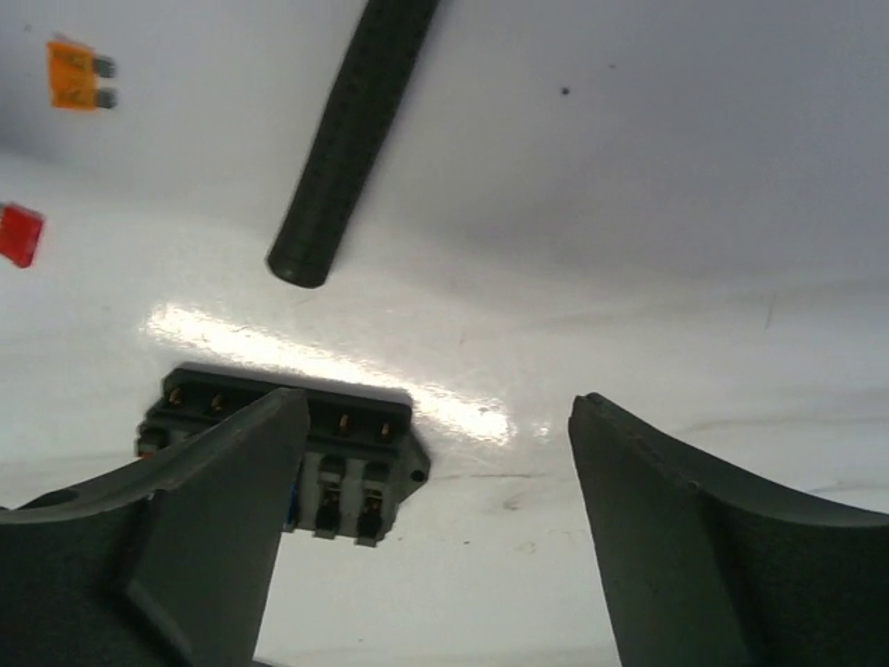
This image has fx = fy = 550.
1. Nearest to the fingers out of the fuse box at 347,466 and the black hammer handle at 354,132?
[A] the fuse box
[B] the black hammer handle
[A] the fuse box
